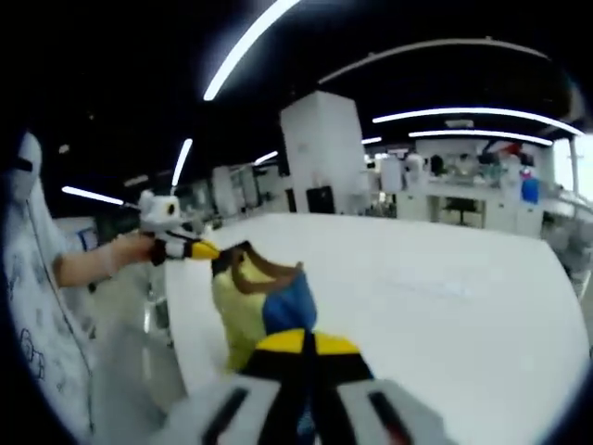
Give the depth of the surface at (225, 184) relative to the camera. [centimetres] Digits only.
530.3
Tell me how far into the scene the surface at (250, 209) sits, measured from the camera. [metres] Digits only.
5.833
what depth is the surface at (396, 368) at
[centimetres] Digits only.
25.5
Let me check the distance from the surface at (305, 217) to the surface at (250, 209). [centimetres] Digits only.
466.4
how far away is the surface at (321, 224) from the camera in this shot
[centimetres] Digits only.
124.7
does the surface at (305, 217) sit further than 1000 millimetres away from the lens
yes
